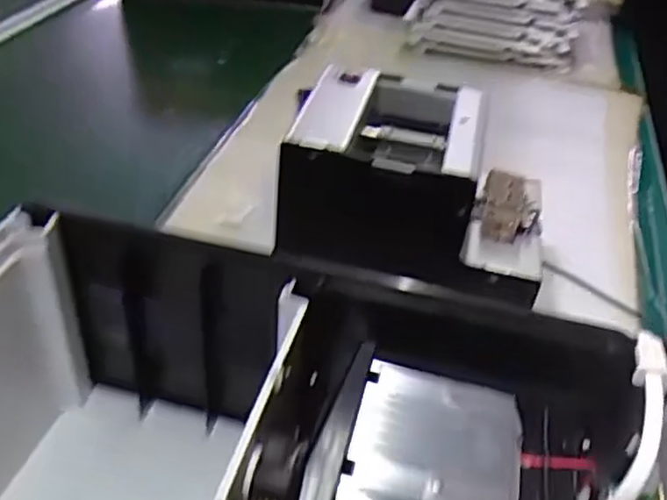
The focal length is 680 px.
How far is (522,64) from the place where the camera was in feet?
2.878

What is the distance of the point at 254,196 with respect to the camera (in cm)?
59.7

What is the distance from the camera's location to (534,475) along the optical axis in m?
0.307

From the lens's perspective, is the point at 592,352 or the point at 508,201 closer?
the point at 592,352

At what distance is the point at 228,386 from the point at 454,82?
622mm

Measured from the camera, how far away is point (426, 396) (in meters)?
0.312

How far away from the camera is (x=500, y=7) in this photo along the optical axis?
0.846m

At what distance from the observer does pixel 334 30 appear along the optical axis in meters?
0.937

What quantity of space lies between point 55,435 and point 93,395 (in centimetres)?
3.1

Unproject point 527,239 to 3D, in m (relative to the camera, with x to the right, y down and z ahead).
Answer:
(0.135, -0.008, 0.477)

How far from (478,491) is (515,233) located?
0.772 ft

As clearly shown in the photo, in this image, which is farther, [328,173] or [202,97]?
[202,97]

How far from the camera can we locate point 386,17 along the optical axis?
1030 millimetres

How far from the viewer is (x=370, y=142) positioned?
18.59 inches

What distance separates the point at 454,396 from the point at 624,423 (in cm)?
9.4

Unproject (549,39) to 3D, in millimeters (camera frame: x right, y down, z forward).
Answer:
(273, -266, 862)

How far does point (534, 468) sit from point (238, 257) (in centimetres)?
17.3

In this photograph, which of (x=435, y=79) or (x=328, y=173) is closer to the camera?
(x=328, y=173)

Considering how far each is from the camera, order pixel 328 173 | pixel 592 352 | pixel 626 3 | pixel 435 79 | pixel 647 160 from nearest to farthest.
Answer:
pixel 592 352, pixel 328 173, pixel 647 160, pixel 435 79, pixel 626 3

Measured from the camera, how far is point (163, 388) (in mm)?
415

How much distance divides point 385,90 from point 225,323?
9.30 inches

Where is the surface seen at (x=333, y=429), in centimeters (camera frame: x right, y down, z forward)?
(0.0, 7.6, 28.8)

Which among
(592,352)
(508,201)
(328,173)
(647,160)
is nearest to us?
(592,352)
